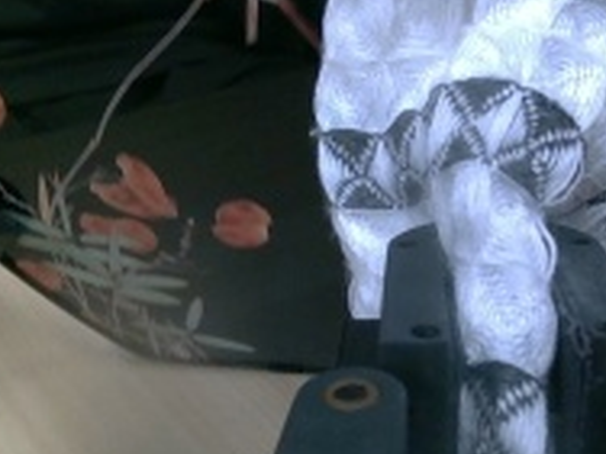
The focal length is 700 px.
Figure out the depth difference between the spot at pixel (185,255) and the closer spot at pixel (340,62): The spot at pixel (185,255) is farther by 92 mm.
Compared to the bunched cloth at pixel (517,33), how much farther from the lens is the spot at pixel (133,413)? 157 mm, approximately.
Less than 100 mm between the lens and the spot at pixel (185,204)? No.
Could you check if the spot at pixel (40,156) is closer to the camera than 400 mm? Yes.
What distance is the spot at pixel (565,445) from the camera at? 78 mm.
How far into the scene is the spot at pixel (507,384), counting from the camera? Its depth is about 79 mm.
